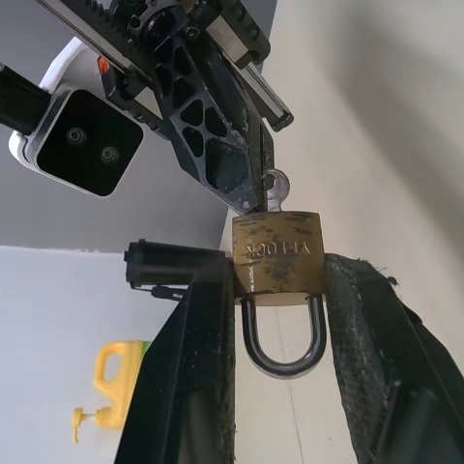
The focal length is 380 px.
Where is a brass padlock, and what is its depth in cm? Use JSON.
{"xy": [276, 253], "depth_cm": 9.7}
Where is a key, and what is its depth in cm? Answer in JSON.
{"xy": [273, 189], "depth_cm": 11.6}
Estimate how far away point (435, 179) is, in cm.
17.5
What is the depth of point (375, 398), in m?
0.06
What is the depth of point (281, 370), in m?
0.10
